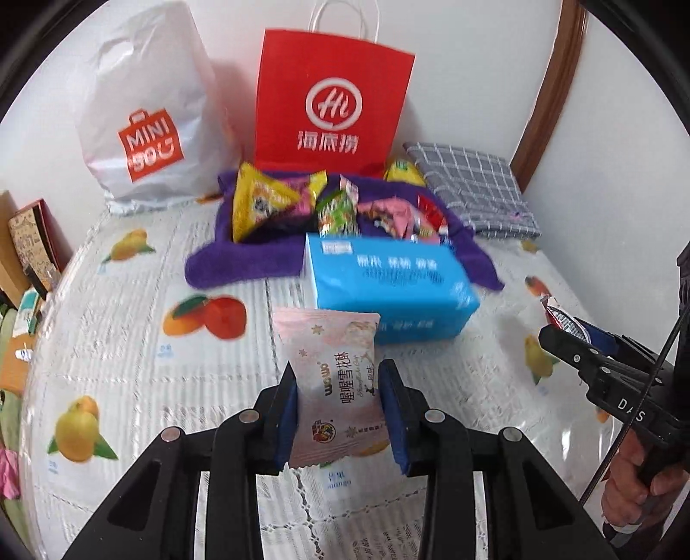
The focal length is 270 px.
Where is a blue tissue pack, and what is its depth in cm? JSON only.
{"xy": [418, 286], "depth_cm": 21.5}
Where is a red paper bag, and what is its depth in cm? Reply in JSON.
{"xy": [329, 94], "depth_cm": 29.9}
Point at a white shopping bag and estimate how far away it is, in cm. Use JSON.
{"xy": [156, 138], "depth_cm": 24.6}
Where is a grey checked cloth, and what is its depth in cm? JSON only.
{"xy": [478, 185], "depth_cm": 49.5}
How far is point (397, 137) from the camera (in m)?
0.480
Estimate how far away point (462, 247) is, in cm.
35.4
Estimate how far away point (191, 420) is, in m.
0.162
